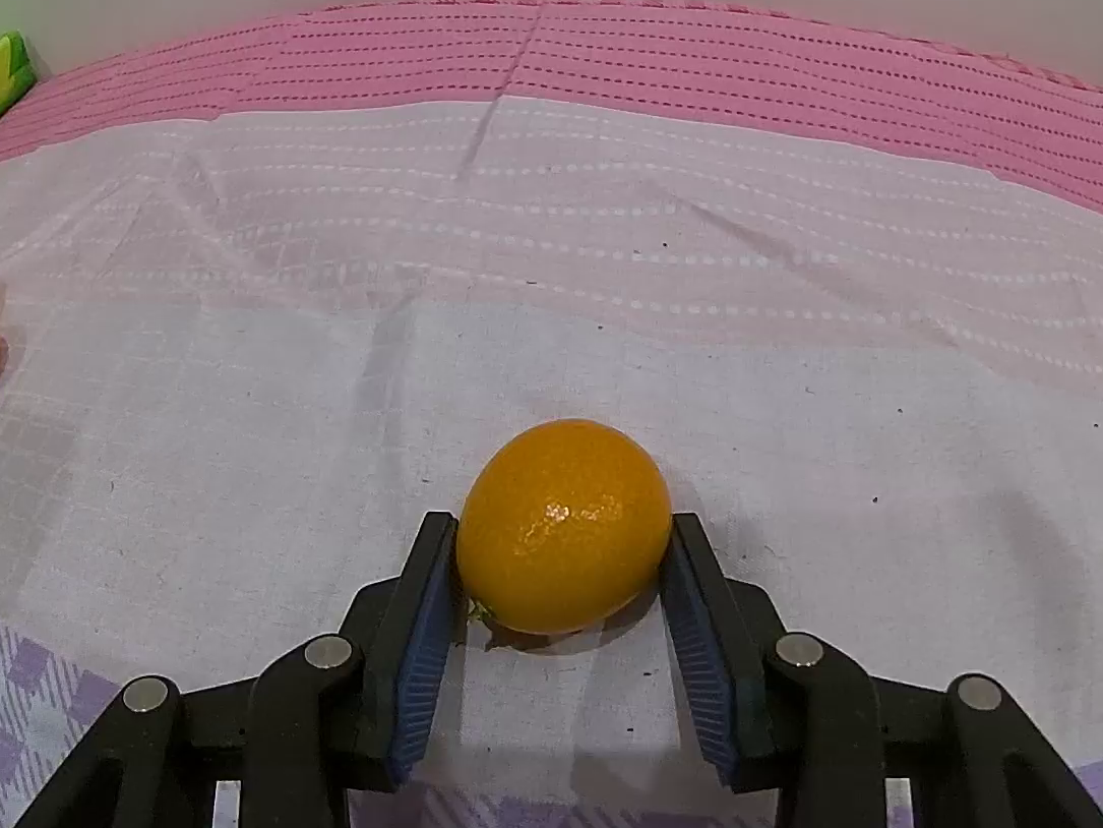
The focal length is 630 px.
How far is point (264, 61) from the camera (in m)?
0.29
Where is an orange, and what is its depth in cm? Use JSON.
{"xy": [563, 526], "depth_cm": 9.5}
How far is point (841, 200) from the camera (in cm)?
19.8
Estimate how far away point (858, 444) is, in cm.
13.6
